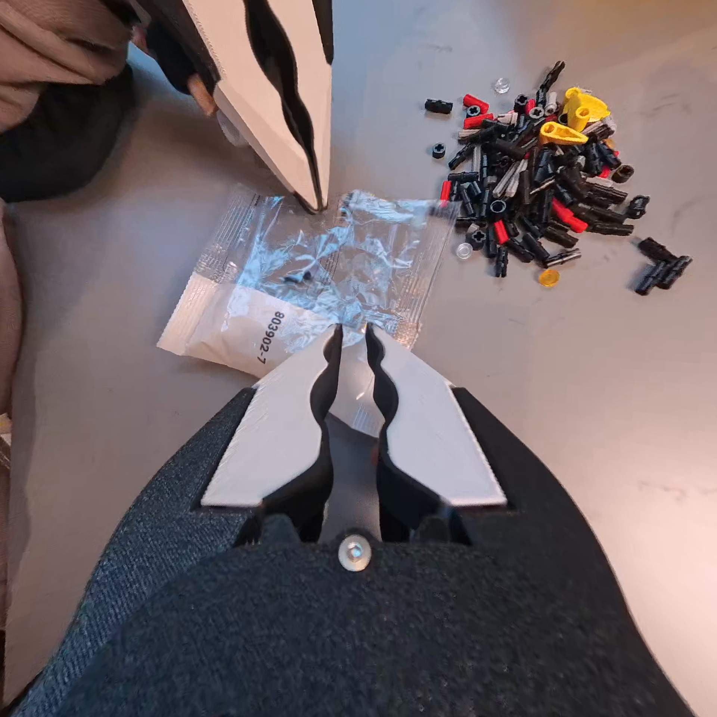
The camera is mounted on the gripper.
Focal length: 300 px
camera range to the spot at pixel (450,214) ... 169 millimetres
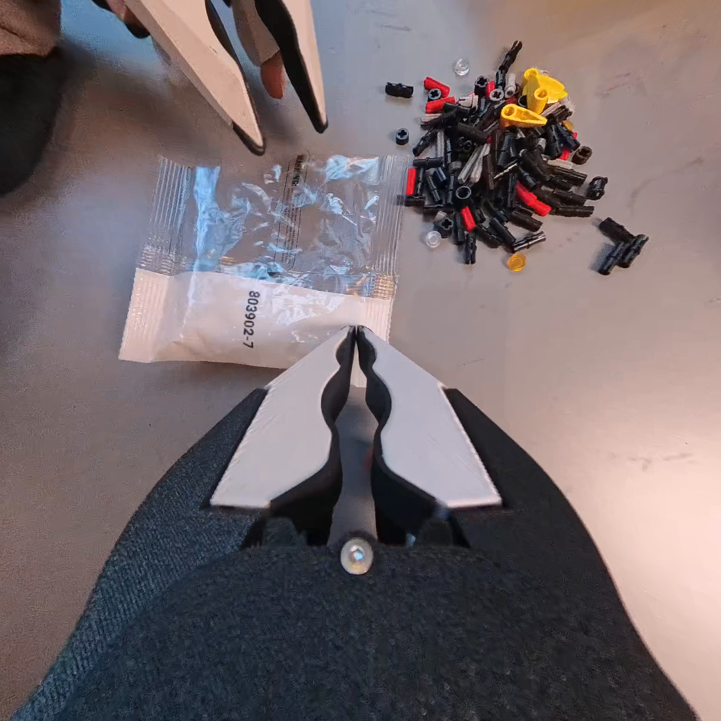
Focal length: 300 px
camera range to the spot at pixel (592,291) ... 147 millimetres
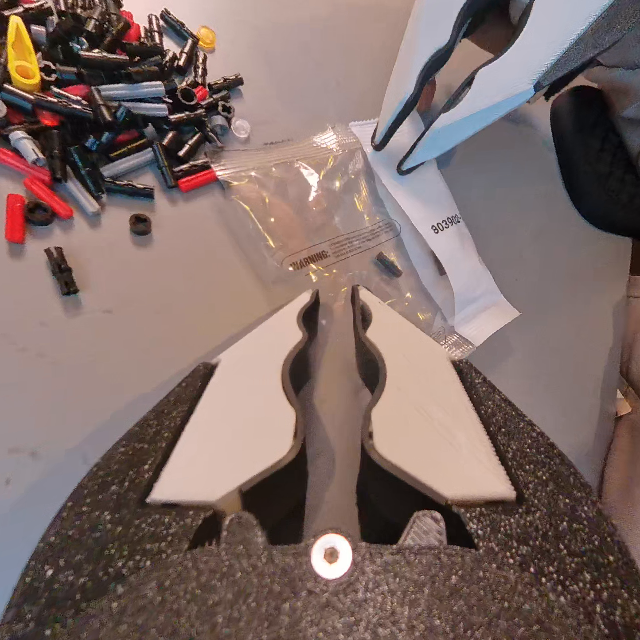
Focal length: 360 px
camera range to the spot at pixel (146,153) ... 144 millimetres
